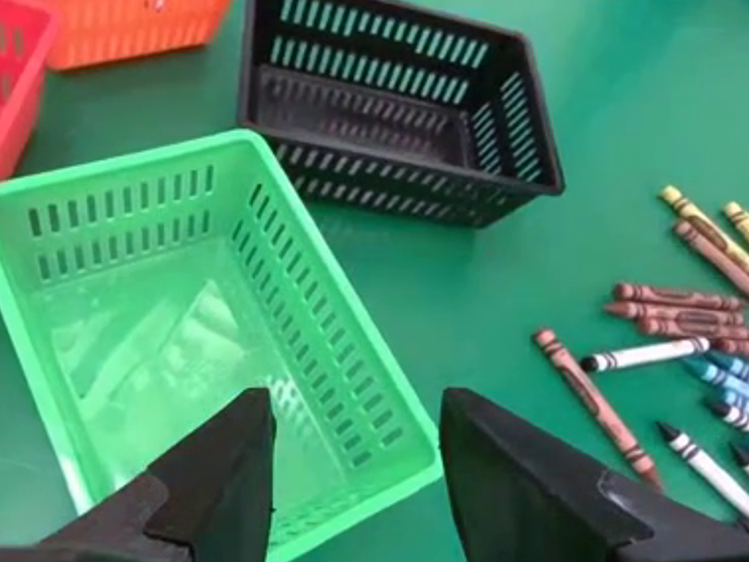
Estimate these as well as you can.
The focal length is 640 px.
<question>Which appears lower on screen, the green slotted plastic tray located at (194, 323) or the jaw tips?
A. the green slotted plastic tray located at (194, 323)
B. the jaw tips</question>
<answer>B</answer>
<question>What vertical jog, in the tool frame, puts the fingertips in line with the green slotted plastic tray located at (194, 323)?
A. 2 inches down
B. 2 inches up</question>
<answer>A</answer>
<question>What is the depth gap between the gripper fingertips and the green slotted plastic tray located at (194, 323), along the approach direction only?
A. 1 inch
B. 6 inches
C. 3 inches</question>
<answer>B</answer>
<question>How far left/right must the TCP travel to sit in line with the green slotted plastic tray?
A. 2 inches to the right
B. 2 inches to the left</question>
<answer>B</answer>
